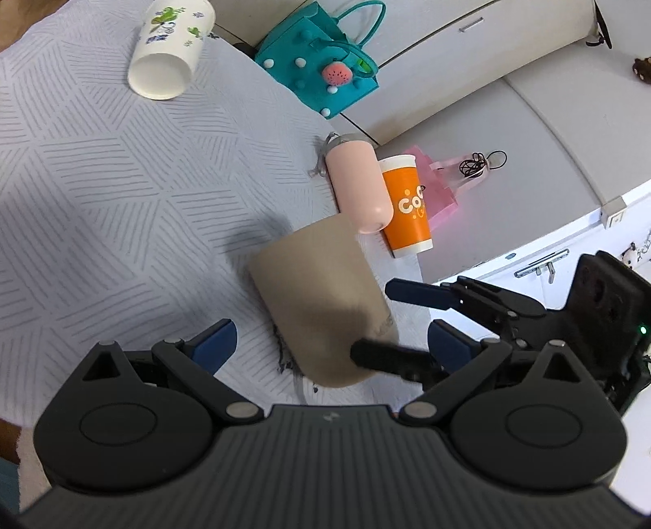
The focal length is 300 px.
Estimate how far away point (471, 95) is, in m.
1.03
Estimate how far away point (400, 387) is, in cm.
31.1
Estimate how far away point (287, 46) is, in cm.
60.2
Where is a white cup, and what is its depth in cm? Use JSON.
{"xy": [175, 30], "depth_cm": 15.4}
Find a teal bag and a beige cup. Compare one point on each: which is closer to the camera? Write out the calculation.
Teal bag: pixel (308, 41), depth ≈ 59.0 cm
Beige cup: pixel (322, 294), depth ≈ 17.2 cm
Compare the depths: 17.2 < 59.0
Closer: beige cup
